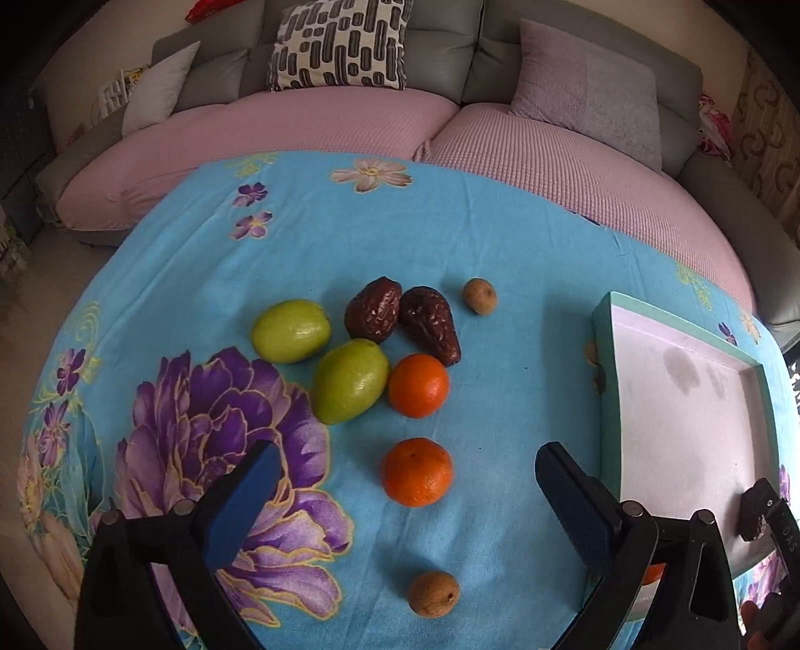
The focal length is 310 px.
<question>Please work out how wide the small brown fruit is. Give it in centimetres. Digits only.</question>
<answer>2.6</answer>
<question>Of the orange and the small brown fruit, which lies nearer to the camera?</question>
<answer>orange</answer>
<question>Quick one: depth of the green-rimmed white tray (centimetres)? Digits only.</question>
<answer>16.8</answer>
